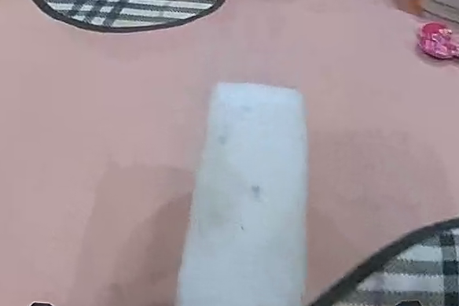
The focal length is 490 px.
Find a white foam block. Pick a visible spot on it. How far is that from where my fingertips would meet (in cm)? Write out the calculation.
Where the fingertips would meet: pixel (219, 305), depth ≈ 13.1 cm
White foam block: pixel (242, 274), depth ≈ 10.2 cm
Ahead = object depth − fingertip depth = 10.2 − 13.1 = -2.9 cm
Right of the fingertips ≈ 0.5 cm
Down from the fingertips ≈ -1.5 cm
Total distance = √(ahead² + right² + down²) = √((-2.9)² + 0.5² + (-1.5)²) = 3.3 cm
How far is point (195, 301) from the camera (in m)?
0.10
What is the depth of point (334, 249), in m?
0.16
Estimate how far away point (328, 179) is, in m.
0.18
